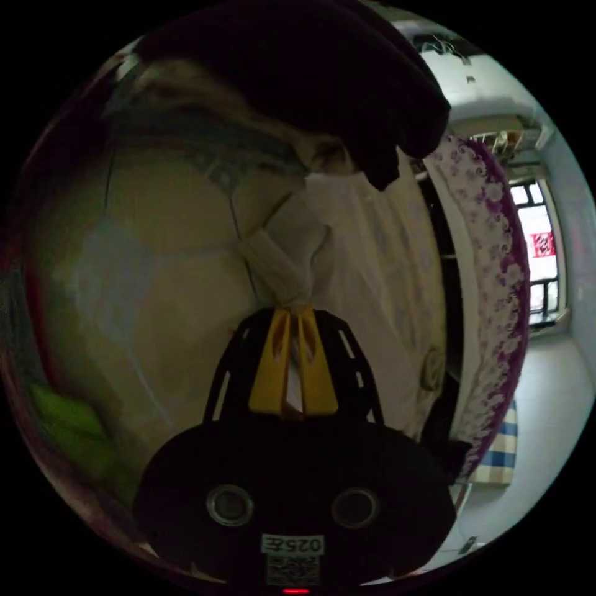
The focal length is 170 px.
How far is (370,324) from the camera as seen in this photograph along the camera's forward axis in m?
0.313

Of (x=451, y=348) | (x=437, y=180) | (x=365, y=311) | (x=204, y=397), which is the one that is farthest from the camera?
(x=451, y=348)

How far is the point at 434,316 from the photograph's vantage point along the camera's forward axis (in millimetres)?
593

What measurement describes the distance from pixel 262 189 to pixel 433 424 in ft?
3.879

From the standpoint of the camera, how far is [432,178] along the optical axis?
0.464 meters

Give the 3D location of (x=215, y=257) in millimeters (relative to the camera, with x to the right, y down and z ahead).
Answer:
(-81, -45, 151)

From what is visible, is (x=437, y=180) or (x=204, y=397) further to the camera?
(x=437, y=180)

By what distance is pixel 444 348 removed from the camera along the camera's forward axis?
668 mm

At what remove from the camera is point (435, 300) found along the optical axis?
586mm

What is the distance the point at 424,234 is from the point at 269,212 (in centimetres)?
64.0

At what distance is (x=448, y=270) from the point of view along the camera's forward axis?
0.592 meters

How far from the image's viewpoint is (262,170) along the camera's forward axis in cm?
18.2

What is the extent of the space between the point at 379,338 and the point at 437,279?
50.6 centimetres

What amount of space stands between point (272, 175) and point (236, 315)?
7.25 inches

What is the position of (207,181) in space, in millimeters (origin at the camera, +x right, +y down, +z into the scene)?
(-98, -127, 140)

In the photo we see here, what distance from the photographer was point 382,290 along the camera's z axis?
1.192ft

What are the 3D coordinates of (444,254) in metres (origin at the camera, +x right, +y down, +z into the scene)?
(0.620, -0.216, 0.585)

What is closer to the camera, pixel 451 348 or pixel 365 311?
pixel 365 311

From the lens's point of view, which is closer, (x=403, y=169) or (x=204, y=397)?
(x=204, y=397)

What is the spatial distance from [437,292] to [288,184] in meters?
0.701

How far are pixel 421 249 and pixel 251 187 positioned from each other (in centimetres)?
61.4

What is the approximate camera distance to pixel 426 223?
54.6cm

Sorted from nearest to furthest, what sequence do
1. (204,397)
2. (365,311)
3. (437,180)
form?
(204,397)
(365,311)
(437,180)
